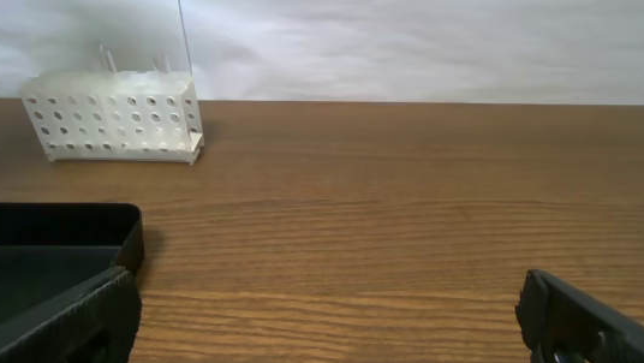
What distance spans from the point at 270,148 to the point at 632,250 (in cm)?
39.4

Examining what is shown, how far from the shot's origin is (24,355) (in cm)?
6.6

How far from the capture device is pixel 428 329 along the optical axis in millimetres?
283

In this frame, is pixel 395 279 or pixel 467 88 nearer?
pixel 395 279

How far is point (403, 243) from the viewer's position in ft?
1.173

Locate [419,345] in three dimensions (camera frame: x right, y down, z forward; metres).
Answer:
(0.068, 0.114, 0.273)

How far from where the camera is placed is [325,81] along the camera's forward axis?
610mm

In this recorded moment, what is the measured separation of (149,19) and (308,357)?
51.5cm

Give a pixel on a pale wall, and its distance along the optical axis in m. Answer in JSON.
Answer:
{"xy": [427, 24], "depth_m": 0.557}

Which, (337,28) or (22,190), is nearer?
(22,190)

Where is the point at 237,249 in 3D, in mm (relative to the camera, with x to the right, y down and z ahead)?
(-75, 60, 351)

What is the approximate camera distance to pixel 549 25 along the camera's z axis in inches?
21.71

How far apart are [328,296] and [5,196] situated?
14.23 inches

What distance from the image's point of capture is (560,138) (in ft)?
1.724

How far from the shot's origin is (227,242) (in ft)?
1.176

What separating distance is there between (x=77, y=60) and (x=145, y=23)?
13.1cm

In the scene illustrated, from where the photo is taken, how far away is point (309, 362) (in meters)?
0.262
